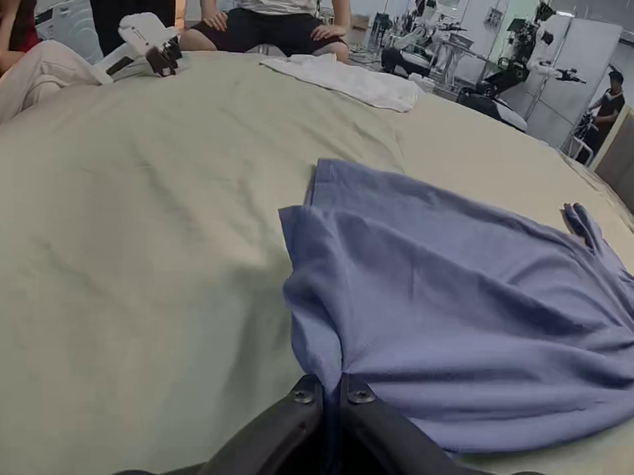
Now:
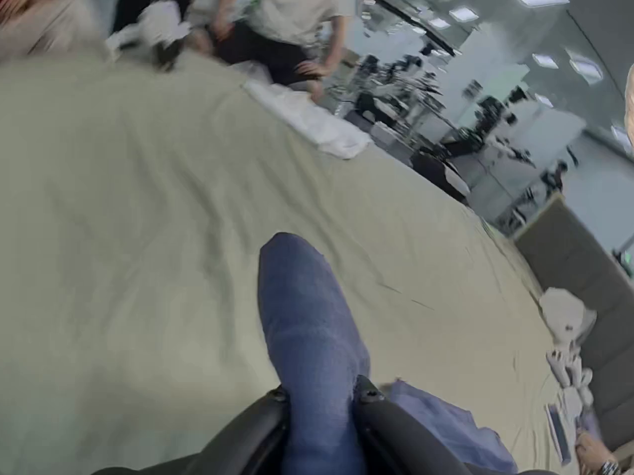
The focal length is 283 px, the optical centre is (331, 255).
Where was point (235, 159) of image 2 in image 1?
[276, 139]
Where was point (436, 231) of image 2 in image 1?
[529, 173]
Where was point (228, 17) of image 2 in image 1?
[220, 7]
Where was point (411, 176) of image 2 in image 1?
[476, 115]
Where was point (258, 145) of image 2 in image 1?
[300, 117]
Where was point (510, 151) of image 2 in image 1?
[557, 72]
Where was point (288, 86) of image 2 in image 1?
[310, 54]
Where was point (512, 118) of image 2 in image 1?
[548, 37]
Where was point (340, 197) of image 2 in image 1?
[419, 155]
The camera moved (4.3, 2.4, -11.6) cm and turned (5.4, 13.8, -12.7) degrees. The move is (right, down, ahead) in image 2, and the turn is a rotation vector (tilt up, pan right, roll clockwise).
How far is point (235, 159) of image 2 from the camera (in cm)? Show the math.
Same point in image 1: (276, 139)
Lens distortion: too large to triangulate
Depth by eye ≈ 47.5 cm
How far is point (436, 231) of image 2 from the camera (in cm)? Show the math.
Same point in image 1: (529, 173)
Lens distortion: too large to triangulate
Depth by eye ≈ 75.0 cm
